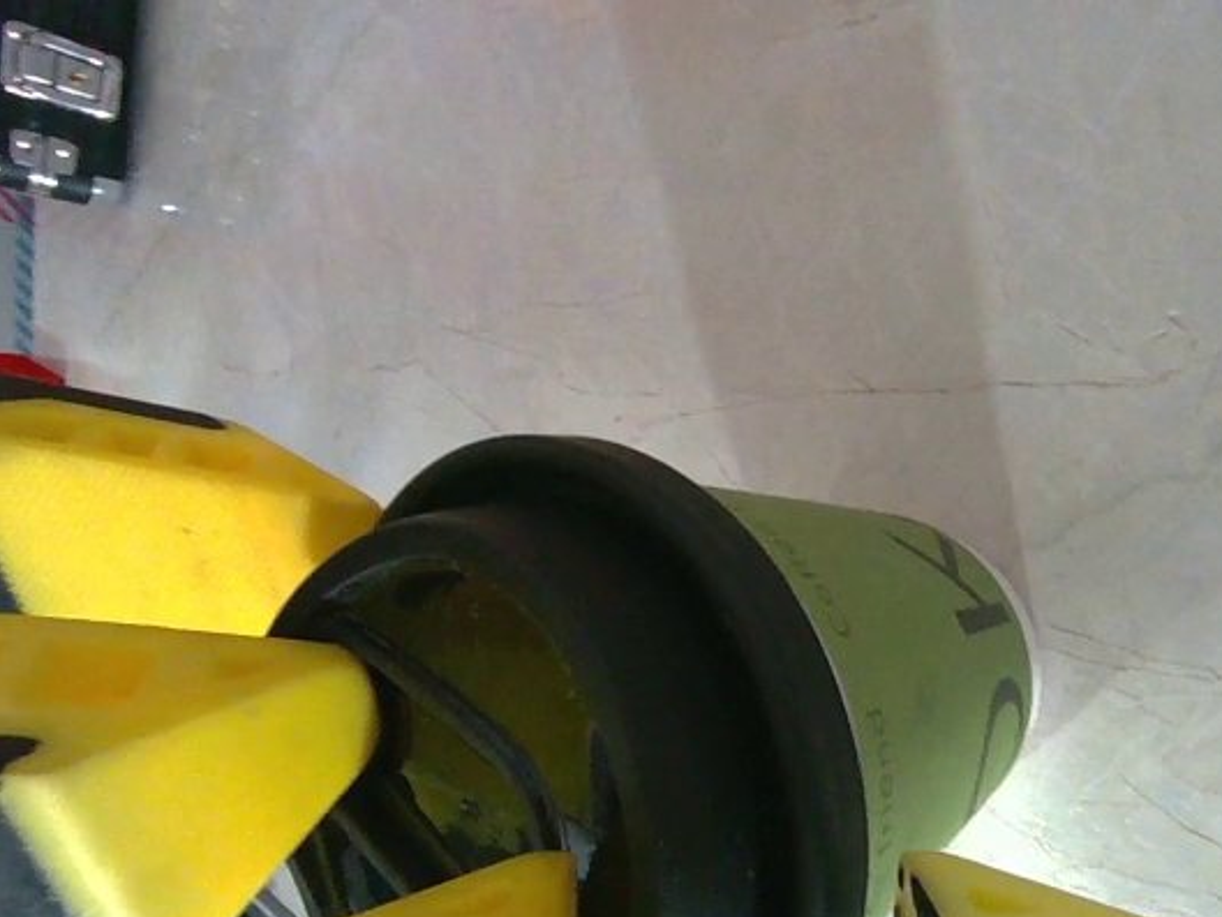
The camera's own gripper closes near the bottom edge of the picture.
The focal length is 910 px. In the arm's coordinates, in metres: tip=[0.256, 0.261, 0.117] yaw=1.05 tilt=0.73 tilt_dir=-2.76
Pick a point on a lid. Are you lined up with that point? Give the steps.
Lid: pixel (738, 696)
Where the gripper would land if lowered vertically: (740, 899)
Gap right in the image ≈ 0.001 m
Gap up in the image ≈ 0.022 m
Image right, in the arm's axes = (cos(yaw), sin(yaw)) = (cos(1.05), sin(1.05)) = (0.498, 0.867)
Image up, in the arm's axes = (-sin(yaw), cos(yaw)) = (-0.867, 0.498)
Move = gap right × image right + gap up × image up = 0.001 × (0.498, 0.867) + 0.022 × (-0.867, 0.498) = (-0.019, 0.012) m
Goal = tip + move = (0.256, 0.261) + (-0.019, 0.012) = (0.237, 0.273) m
Distance to move = √((-0.019)² + 0.012²) = 0.022 m
Lined up (within 0.02 m)? 0.022 ≥ 0.02, so no
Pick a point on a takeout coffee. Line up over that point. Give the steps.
Takeout coffee: pixel (922, 671)
Where the gripper would land if lowered vertically: (740, 899)
Gap right in the image ≈ 0.006 m
Gap up in the image ≈ 0.020 m
Image right, in the arm's axes = (cos(yaw), sin(yaw)) = (cos(1.05), sin(1.05)) = (0.498, 0.867)
Image up, in the arm's axes = (-sin(yaw), cos(yaw)) = (-0.867, 0.498)
Move = gap right × image right + gap up × image up = 0.006 × (0.498, 0.867) + 0.020 × (-0.867, 0.498) = (-0.014, 0.015) m
Goal = tip + move = (0.256, 0.261) + (-0.014, 0.015) = (0.242, 0.276) m
Distance to move = √((-0.014)² + 0.015²) = 0.021 m
Lined up before moving (within 0.02 m)? 0.021 ≥ 0.02, so no
